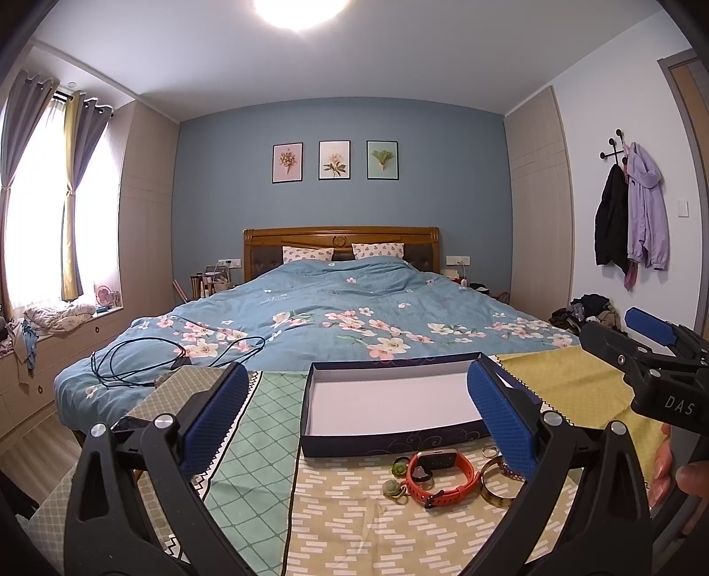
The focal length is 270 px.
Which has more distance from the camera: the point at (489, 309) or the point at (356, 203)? point at (356, 203)
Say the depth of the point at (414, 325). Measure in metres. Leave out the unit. 1.02
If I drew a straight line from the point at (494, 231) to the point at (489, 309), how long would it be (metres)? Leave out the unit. 1.66
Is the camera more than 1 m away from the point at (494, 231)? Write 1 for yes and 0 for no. 1
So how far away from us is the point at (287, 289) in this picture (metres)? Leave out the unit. 1.62
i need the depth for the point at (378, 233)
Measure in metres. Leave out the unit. 2.42
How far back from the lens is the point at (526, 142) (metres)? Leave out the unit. 2.02
